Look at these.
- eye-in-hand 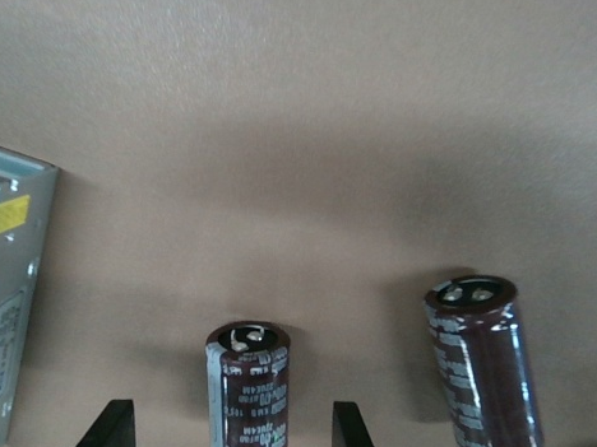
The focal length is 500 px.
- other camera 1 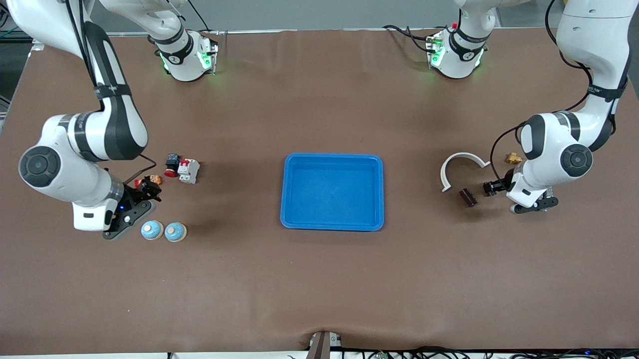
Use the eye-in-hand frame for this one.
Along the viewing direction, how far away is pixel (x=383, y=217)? 17.6 cm
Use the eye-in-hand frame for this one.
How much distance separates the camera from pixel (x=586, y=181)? 17.3 cm
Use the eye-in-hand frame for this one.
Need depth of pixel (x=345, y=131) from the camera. 16.9 cm
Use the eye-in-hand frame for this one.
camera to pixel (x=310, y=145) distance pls 17.0 cm
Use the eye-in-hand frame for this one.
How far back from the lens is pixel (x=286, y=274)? 18.1 cm
